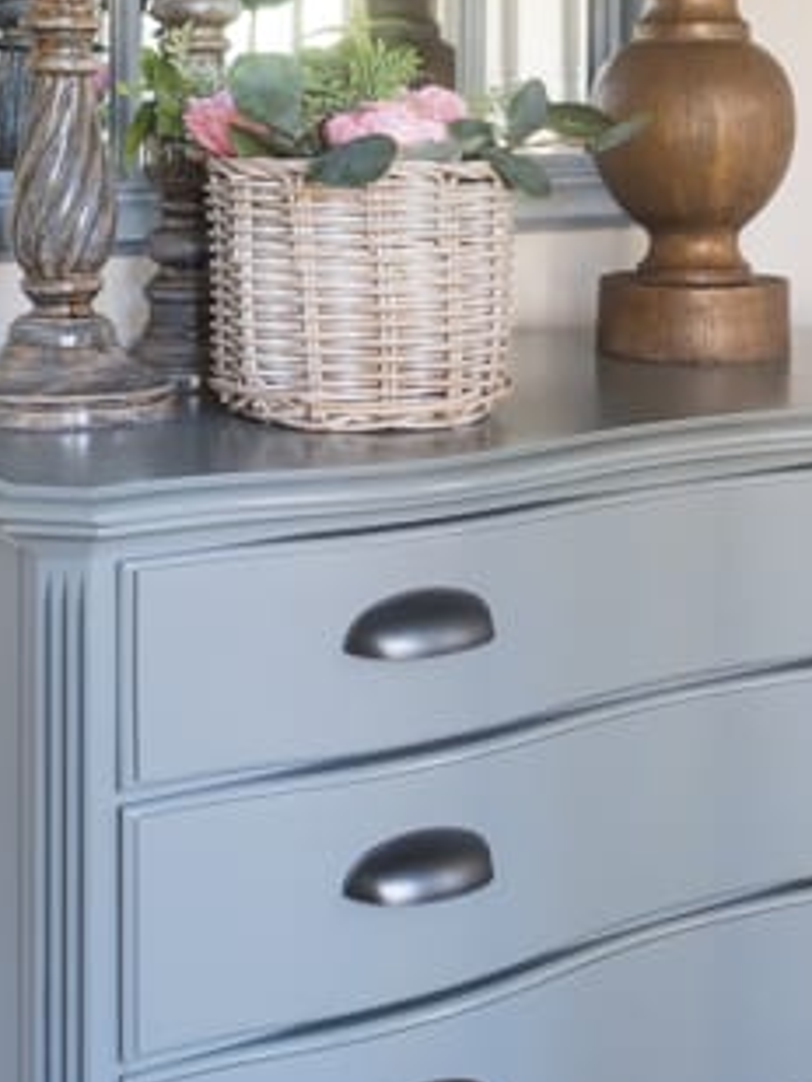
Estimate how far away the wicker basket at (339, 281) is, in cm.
157.2
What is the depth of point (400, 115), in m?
1.61
